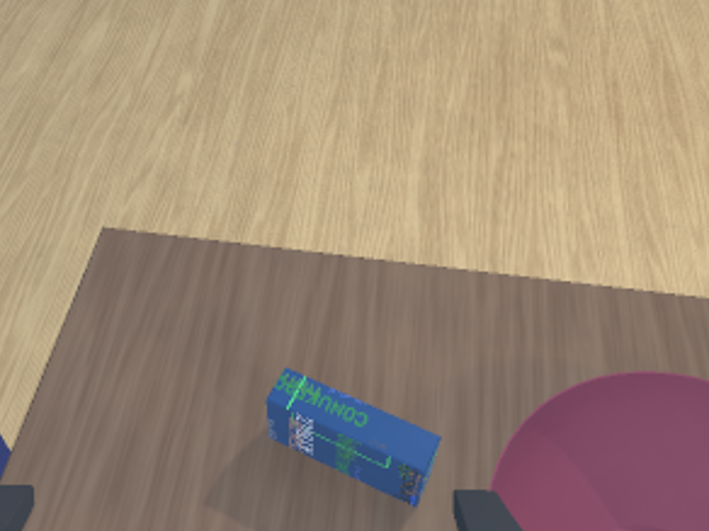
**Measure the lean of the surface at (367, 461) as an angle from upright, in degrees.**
About 0°

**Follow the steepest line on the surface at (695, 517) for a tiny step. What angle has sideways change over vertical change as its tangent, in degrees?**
About 54°

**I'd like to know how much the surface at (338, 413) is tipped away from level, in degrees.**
About 1°

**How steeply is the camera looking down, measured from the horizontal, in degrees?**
About 53°

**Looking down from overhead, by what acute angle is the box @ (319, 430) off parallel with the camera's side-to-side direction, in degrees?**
About 25°

